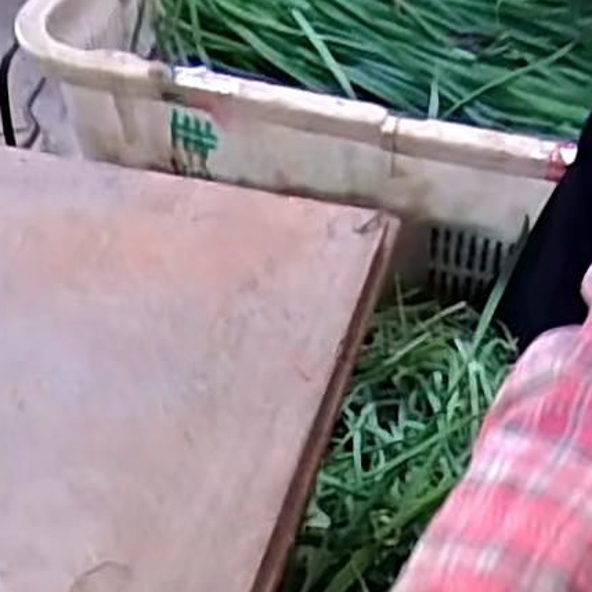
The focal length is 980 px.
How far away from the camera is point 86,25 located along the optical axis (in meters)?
0.910

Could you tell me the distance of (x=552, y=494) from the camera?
0.954 feet

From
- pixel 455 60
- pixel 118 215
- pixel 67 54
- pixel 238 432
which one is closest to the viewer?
pixel 238 432

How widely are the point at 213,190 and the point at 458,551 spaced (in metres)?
0.378

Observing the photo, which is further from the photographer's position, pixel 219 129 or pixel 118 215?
pixel 219 129

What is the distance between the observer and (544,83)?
89.1cm

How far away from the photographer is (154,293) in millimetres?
562

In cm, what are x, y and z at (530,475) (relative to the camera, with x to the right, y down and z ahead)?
(7.3, 5.6, 29.8)

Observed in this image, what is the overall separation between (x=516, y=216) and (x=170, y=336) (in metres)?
0.332

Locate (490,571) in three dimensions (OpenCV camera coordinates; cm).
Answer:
(5.5, 7.9, 27.4)

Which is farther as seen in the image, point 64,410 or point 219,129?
point 219,129

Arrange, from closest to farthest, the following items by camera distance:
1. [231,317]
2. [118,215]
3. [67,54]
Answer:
[231,317], [118,215], [67,54]

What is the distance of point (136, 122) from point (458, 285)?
0.972 ft

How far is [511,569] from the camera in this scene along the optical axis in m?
0.271

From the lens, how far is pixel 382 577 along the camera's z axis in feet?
1.977

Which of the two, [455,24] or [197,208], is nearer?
[197,208]

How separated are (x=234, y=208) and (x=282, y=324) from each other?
0.108 metres

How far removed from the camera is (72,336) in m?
0.540

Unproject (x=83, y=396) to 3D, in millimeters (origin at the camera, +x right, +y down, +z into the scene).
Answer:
(-107, 51, 511)

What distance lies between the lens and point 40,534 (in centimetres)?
45.6

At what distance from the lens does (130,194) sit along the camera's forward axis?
0.622 meters

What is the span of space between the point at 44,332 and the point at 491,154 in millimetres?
335

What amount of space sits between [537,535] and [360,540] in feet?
1.149
